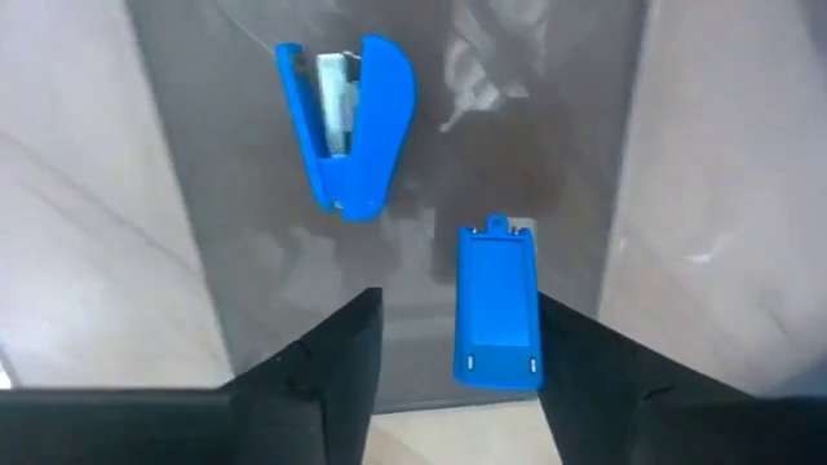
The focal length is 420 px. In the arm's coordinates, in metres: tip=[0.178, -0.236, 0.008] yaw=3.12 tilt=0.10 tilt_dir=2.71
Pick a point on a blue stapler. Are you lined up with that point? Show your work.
Blue stapler: pixel (498, 308)
Spot straight below the gripper: (455, 306)
Gap right in the image ≈ 0.004 m
Gap up in the image ≈ 0.013 m
Image right, in the arm's axes = (cos(yaw), sin(yaw)) = (cos(3.12), sin(3.12)) = (-1.000, 0.022)
Image up, in the arm's axes = (-sin(yaw), cos(yaw)) = (-0.022, -1.000)
Move = gap right × image right + gap up × image up = 0.004 × (-1.000, 0.022) + 0.013 × (-0.022, -1.000) = (-0.004, -0.013) m
Goal = tip + move = (0.178, -0.236) + (-0.004, -0.013) = (0.174, -0.249) m
Length of the move = √((-0.004)² + (-0.013)²) = 0.014 m
Lined up (within 0.02 m)? 0.014 < 0.02, so yes
